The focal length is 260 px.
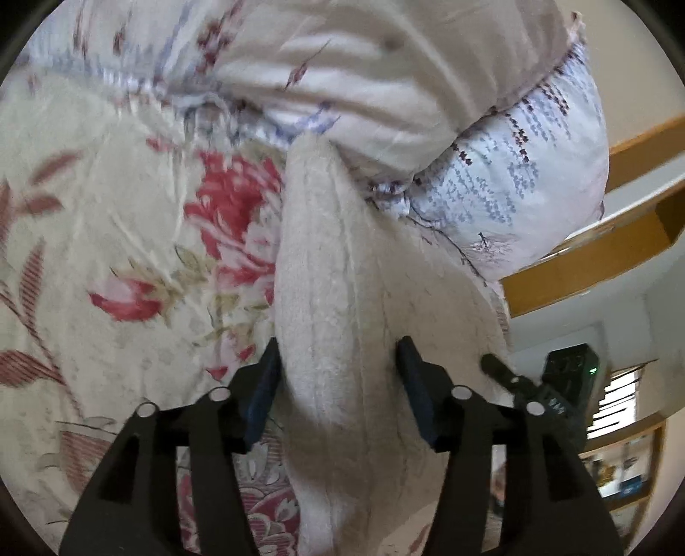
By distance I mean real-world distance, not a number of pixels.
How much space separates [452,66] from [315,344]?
20.9 centimetres

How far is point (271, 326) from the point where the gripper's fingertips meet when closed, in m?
0.037

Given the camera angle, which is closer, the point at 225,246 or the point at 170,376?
the point at 170,376

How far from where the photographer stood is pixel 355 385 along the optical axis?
98 millimetres

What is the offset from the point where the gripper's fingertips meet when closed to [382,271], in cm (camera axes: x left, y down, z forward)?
(-2.3, -3.9, 1.1)

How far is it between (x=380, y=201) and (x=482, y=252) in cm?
24.4

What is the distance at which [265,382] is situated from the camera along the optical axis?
88 mm

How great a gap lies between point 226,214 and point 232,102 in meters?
0.089

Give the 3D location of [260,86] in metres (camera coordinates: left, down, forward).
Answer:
(0.049, -0.118, 0.124)

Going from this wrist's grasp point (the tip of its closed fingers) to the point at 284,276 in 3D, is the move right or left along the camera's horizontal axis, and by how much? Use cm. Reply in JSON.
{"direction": "left", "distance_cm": 2.7}

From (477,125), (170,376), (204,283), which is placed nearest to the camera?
(170,376)

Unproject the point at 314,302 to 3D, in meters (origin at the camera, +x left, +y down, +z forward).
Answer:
(0.011, 0.010, 0.112)

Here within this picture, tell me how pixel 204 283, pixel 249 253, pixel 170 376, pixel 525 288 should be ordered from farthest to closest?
1. pixel 525 288
2. pixel 249 253
3. pixel 204 283
4. pixel 170 376

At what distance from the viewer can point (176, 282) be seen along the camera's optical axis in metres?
0.104

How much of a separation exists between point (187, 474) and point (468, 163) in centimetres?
35.7

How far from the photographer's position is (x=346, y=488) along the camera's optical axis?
3.06 inches

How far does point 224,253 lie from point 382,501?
13.9 cm

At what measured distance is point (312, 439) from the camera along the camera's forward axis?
0.294 ft

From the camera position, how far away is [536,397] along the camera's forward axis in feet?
0.553

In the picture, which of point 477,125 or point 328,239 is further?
point 477,125

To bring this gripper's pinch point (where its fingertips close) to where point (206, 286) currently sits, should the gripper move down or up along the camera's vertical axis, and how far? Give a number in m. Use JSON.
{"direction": "up", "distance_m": 0.031}

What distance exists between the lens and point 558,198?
289 millimetres

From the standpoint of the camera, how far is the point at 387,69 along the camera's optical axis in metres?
0.129

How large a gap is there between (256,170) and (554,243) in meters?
0.530

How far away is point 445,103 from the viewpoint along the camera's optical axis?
0.561 ft

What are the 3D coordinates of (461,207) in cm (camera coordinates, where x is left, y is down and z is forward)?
(-15.4, -9.2, 30.3)

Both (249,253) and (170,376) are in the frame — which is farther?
(249,253)
